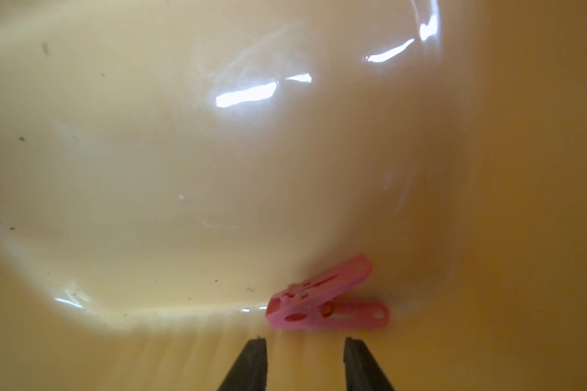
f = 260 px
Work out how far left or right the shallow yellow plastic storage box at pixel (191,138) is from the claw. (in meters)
0.048 metres to the left
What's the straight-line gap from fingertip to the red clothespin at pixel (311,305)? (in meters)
0.030 metres
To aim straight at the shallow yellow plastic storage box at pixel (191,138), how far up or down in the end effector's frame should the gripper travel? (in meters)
0.063 metres up
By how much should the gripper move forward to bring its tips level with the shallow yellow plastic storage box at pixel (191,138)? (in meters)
0.047 metres
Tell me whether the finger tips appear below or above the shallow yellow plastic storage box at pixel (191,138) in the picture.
below
